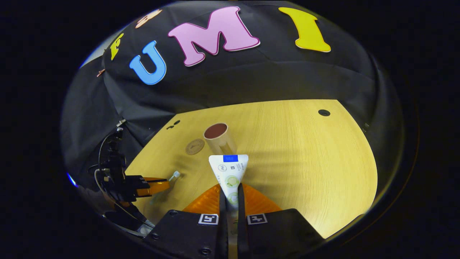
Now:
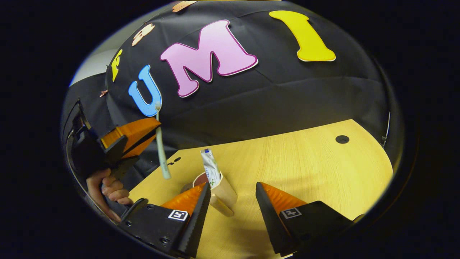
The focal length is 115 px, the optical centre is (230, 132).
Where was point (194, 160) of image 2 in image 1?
[194, 122]
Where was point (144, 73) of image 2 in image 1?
[149, 47]
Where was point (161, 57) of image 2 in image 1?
[169, 34]
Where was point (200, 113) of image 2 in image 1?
[203, 80]
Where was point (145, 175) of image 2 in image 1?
[144, 142]
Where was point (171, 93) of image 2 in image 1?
[176, 63]
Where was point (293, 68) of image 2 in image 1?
[289, 52]
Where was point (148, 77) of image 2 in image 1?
[154, 51]
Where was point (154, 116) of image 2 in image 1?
[156, 83]
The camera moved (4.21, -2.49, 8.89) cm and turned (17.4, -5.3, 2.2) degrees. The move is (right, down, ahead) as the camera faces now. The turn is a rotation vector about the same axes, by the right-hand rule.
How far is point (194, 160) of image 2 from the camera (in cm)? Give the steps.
In image 1: (194, 122)
Lens distortion: too large to triangulate
Depth by eye ≈ 56.7 cm
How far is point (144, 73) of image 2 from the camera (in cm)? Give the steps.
In image 1: (149, 47)
Lens distortion: too large to triangulate
Depth by eye ≈ 40.8 cm
